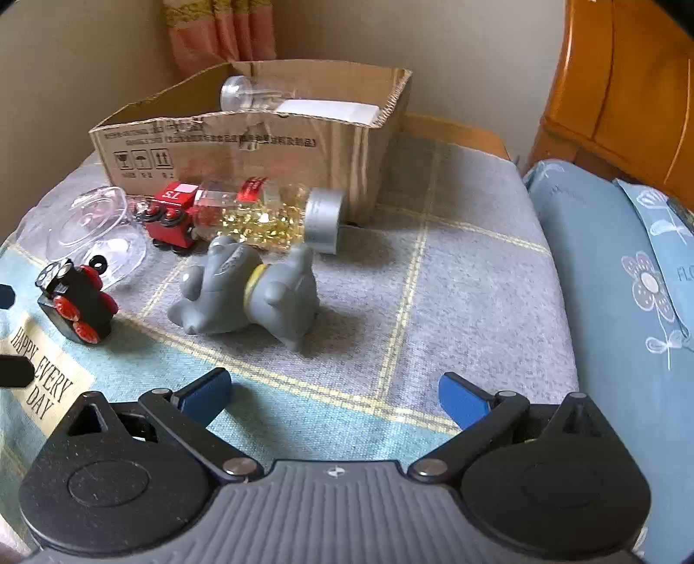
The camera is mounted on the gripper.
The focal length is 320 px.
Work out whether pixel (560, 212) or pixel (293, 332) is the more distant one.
pixel (560, 212)

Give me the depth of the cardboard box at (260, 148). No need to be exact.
Its depth is about 7 in.

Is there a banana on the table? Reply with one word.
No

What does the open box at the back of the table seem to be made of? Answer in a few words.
Brown corrugated cardboard

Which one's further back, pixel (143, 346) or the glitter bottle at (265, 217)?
The glitter bottle at (265, 217) is more distant.

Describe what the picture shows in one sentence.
A black gripper reaches over a cloth-covered table holding a grey animal figurine, small red and black toys, a clear bottle with gold bits inside and an open box, with blue floral fabric off to the right.

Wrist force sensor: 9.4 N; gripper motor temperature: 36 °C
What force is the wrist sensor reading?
The wrist force sensor reads 9.4 N.

